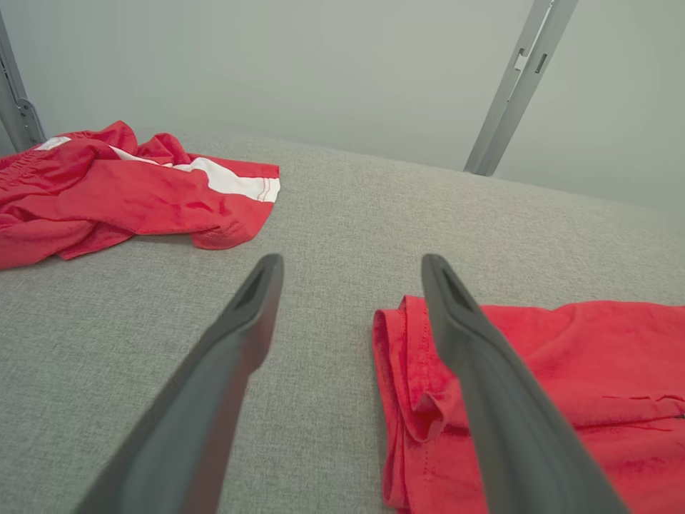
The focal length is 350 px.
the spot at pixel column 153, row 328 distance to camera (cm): 21.8
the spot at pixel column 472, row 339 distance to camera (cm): 7.5
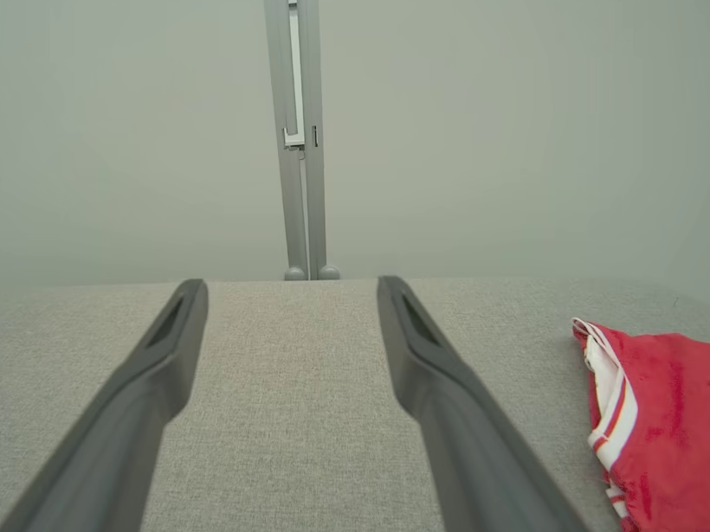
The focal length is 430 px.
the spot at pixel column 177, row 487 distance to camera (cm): 25.4
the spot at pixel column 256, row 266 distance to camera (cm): 80.9
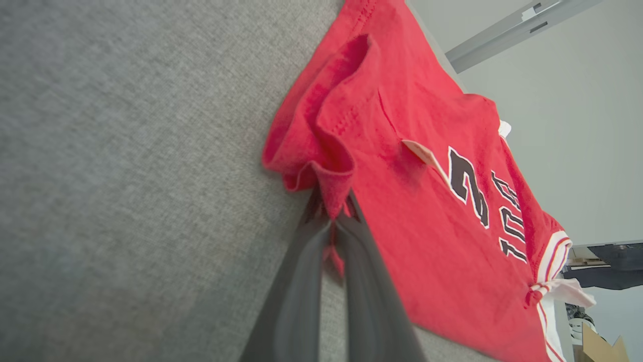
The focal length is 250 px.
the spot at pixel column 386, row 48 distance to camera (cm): 15.8
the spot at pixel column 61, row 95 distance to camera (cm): 6.4
